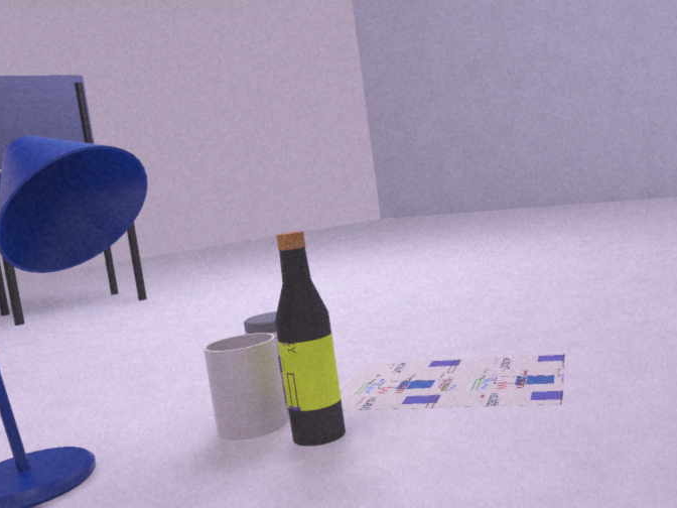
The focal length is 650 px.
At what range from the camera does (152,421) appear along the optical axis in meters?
0.887

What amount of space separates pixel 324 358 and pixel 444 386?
214 millimetres

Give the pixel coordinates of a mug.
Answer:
(246, 386)

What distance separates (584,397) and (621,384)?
59 millimetres

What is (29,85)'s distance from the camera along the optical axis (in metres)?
2.462

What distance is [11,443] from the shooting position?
0.719 meters

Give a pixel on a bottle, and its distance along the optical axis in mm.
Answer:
[306, 350], 702 mm

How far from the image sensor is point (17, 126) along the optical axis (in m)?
2.441

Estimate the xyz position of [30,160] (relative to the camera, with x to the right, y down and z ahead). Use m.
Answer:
(-0.254, -0.077, 0.556)

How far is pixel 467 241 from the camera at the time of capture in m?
2.770

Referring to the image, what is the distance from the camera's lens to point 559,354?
35.94 inches

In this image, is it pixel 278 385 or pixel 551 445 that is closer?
pixel 551 445

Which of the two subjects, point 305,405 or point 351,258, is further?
point 351,258

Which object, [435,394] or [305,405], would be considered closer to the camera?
[305,405]

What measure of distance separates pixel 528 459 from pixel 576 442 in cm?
5.6

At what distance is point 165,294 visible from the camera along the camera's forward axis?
2.356 metres

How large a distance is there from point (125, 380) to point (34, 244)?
579 millimetres

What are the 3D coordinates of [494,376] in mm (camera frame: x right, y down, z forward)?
(207, 163, 857)

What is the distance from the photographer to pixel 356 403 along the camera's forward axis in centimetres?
83.2
